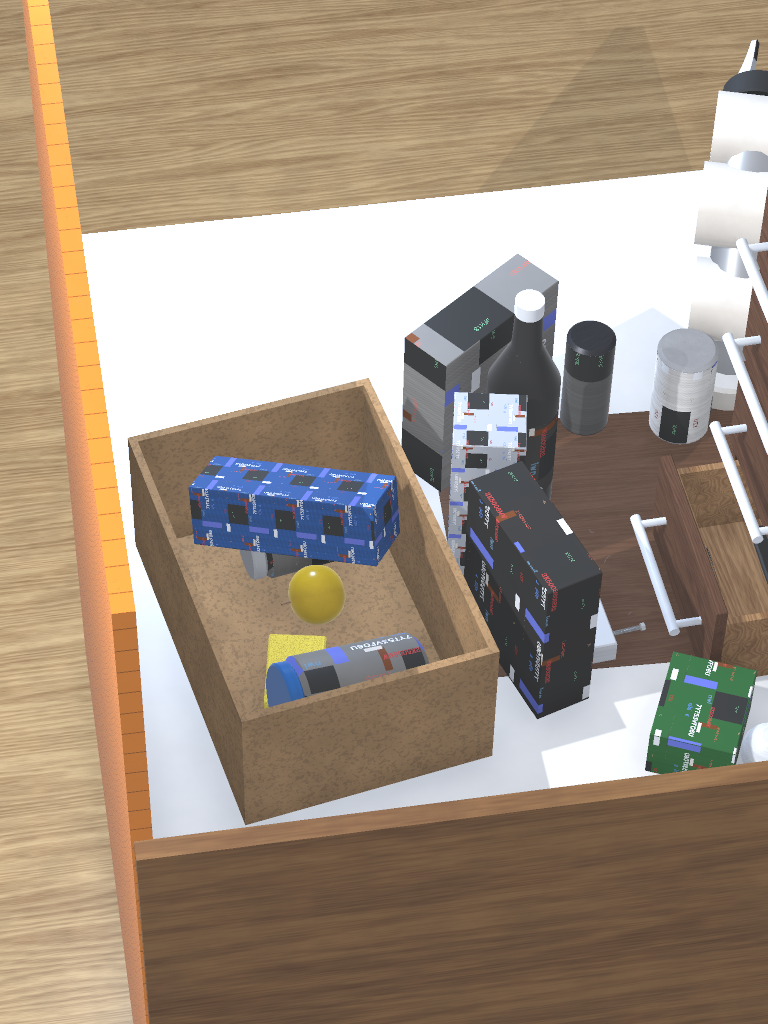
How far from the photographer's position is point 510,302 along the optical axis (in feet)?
10.384

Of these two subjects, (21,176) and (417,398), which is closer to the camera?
(417,398)

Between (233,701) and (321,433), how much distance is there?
407mm

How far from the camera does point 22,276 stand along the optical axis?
4.581m

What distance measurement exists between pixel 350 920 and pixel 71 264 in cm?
64.4

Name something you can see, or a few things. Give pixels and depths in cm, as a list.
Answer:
- box (700,715): 298.8 cm

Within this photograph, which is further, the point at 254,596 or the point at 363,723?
the point at 254,596

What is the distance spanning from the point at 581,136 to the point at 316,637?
191.6 cm

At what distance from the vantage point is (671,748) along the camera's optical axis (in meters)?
2.980

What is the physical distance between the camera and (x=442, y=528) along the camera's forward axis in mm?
3223

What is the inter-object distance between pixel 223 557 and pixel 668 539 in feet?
1.536

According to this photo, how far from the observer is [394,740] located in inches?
116.15

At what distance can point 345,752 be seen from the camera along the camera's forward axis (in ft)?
9.635

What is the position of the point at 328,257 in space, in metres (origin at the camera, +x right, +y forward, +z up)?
(-0.064, 3.487, 0.294)

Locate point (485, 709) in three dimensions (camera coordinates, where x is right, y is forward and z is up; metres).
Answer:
(0.100, 2.965, -0.194)

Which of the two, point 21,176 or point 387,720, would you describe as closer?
point 387,720

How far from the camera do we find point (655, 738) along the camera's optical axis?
117.15 inches

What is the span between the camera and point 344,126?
15.781ft
